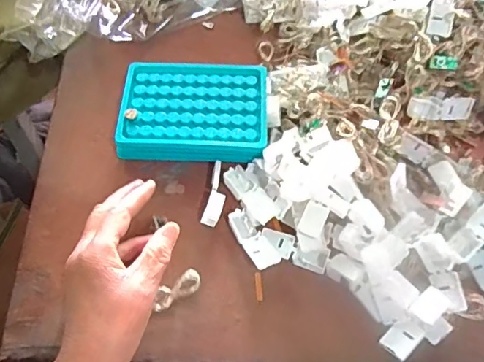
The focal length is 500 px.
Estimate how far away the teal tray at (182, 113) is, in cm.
46.9
